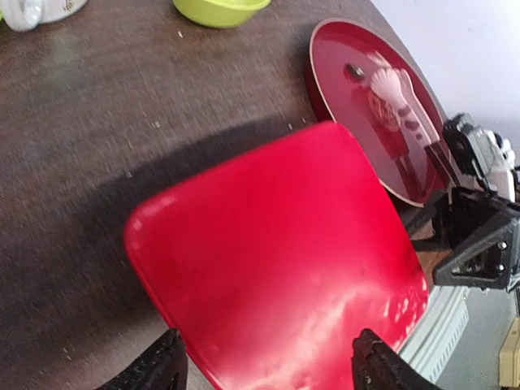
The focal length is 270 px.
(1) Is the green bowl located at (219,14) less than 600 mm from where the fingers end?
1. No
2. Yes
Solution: 2
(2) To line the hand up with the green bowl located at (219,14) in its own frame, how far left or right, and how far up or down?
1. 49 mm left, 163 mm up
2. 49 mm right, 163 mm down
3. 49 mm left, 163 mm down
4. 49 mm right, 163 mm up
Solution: 1
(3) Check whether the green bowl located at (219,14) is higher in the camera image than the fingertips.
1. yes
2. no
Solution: 1
